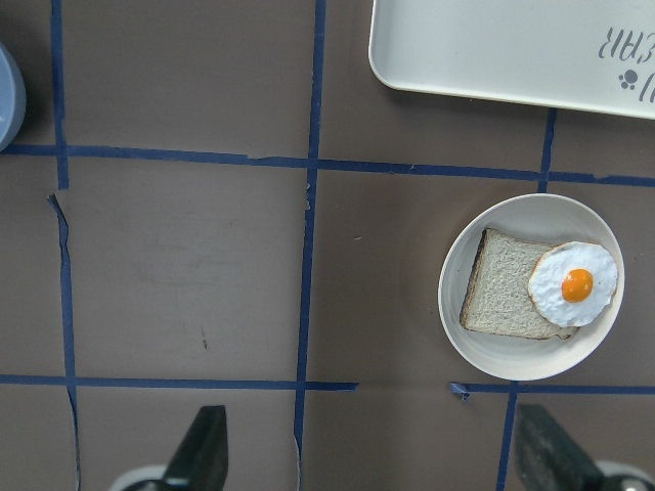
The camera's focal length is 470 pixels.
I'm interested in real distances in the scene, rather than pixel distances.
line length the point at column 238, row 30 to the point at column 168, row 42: 6.7 cm.
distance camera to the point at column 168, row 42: 44.5 cm.
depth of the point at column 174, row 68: 44.9 cm.
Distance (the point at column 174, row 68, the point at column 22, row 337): 31.3 cm.
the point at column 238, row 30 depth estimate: 44.7 cm.
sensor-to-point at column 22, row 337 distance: 48.4 cm.
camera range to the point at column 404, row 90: 46.8 cm.
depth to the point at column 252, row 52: 45.2 cm.
